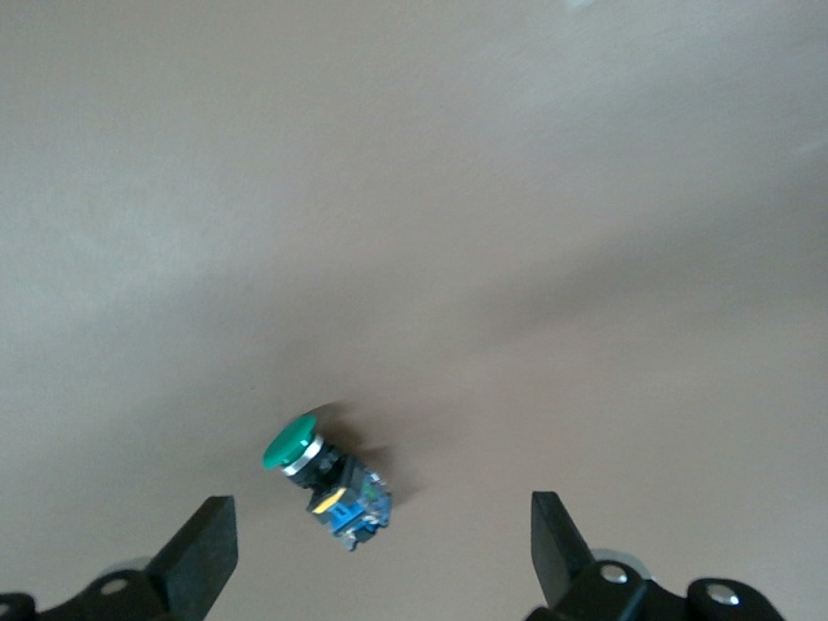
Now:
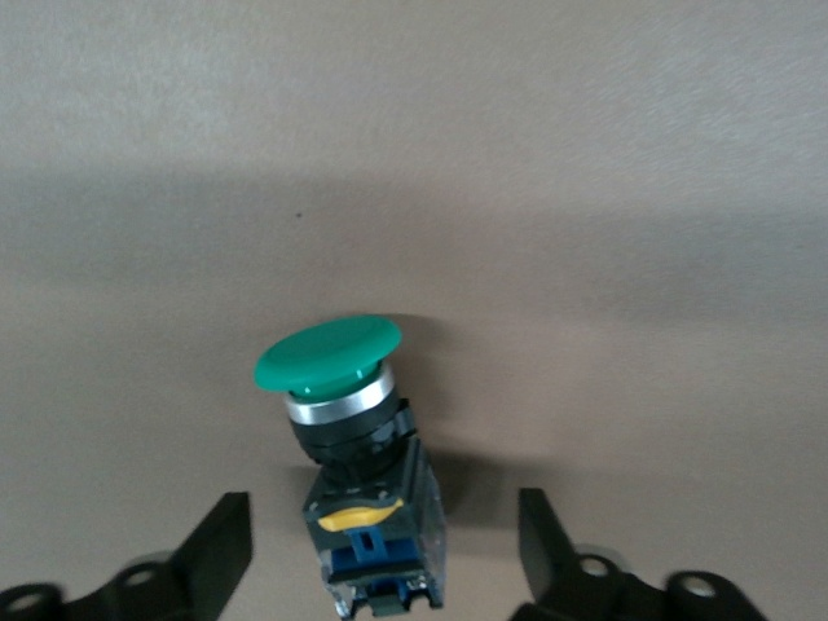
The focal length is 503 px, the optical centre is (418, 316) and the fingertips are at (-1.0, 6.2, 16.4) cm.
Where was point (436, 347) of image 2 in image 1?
[339, 413]
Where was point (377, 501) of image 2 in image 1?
[332, 492]
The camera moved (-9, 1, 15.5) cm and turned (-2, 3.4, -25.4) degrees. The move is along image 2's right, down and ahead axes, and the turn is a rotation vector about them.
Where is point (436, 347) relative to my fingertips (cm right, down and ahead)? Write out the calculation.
In image 1: (339, 413)
Lens distortion: small
Corrected for the turn = (339, 413) rotated by (2, -3.4, 25.4) degrees = (279, 347)
Shift in x = 279 − 436 = -157 px
Pixels from centre = 279 − 418 = -139 px
Depth = (focal length × move right − pixels from centre × move ahead) ÷ shift = (503 × (-9) − (-139) × 15.5) ÷ (-157) = (-4527 − (-2154.5)) ÷ (-157) = -2372.5 ÷ (-157) = 15.1 cm
Right of the camera = (x − centre x) × depth ÷ focal length = (436 − 418) × 15.1 ÷ 503 = 0.5 cm
Down from the camera = (y − centre y) × depth ÷ focal length = (347 − 316) × 15.1 ÷ 503 = 0.9 cm
From the fingertips = (right, down, depth) − fingertips = (0.5, 0.9, 15.1) − (-1.0, 6.2, 16.4) = (1.5, -5.3, -1.3) cm
Between the fingers? no
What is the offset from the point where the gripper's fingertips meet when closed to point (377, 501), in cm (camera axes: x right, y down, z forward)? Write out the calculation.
In image 1: (332, 492)
Lens distortion: small
Corrected for the turn = (332, 492) rotated by (2, -3.4, 25.4) degrees = (239, 415)
Shift in x = 239 − 377 = -138 px
Pixels from centre = 239 − 418 = -179 px
Depth = (focal length × move right − pixels from centre × move ahead) ÷ shift = (503 × (-9) − (-179) × 15.5) ÷ (-138) = (-4527 − (-2774.5)) ÷ (-138) = -1752.5 ÷ (-138) = 12.7 cm
Right of the camera = (x − centre x) × depth ÷ focal length = (377 − 418) × 12.7 ÷ 503 = -1.0 cm
Down from the camera = (y − centre y) × depth ÷ focal length = (501 − 316) × 12.7 ÷ 503 = 4.7 cm
From the fingertips = (right, down, depth) − fingertips = (-1.0, 4.7, 12.7) − (-1.0, 6.2, 16.4) = (0.0, -1.5, -3.7) cm
Between the fingers? maybe
